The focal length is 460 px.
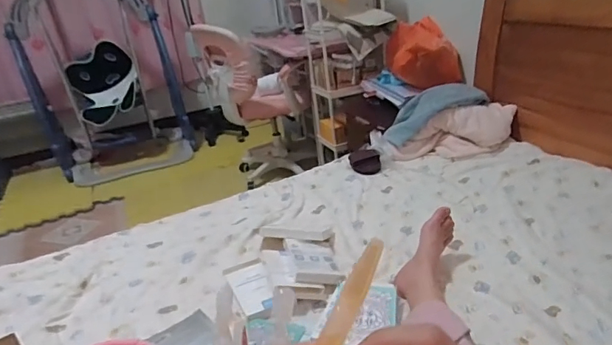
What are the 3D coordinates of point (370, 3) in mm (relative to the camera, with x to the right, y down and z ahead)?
(328, -833, 2303)

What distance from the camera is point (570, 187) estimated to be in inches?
47.61

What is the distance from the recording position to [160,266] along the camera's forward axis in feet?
3.66

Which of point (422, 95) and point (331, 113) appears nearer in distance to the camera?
point (422, 95)

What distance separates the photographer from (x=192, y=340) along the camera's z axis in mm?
888

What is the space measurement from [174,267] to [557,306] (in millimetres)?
833

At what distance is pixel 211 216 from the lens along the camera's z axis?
127.7cm

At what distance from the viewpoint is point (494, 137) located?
56.74 inches

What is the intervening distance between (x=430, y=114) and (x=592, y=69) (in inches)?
19.25

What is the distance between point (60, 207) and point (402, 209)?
2.10 meters

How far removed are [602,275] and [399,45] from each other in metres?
1.42

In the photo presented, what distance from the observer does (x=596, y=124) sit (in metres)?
1.31

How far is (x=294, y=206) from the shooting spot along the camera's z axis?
1313mm

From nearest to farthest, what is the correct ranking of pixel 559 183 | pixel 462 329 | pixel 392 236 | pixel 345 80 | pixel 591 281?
pixel 462 329 < pixel 591 281 < pixel 392 236 < pixel 559 183 < pixel 345 80

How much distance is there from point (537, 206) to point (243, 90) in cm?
158.3

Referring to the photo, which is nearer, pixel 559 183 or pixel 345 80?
pixel 559 183

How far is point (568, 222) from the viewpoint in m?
1.07

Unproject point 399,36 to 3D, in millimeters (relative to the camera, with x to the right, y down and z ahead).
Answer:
(419, -597, 2033)

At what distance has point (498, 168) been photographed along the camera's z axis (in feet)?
4.39

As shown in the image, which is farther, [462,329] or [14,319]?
[14,319]

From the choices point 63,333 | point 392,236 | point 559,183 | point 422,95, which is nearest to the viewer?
point 63,333

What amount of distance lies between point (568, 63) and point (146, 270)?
1.34 metres

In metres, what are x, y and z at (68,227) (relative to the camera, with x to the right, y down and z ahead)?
(-1.225, 0.294, 2.497)
